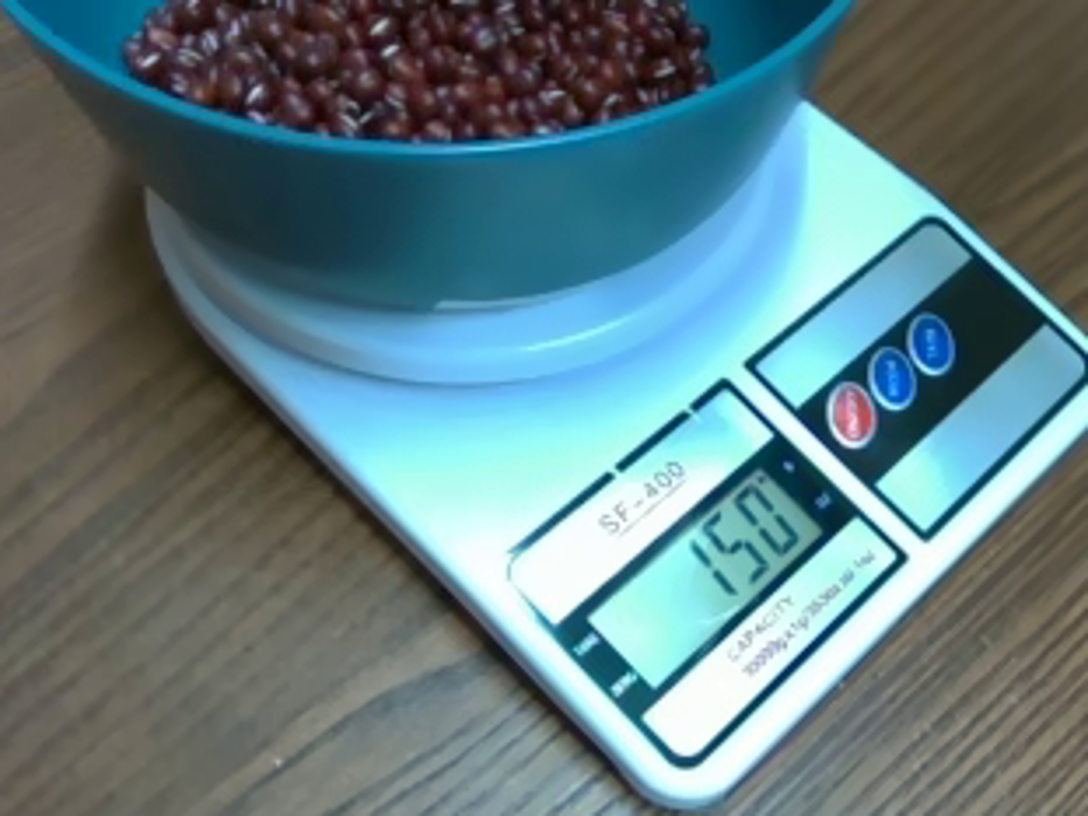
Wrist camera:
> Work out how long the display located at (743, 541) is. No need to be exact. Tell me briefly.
At full length, the display located at (743, 541) measures close to 48 millimeters.
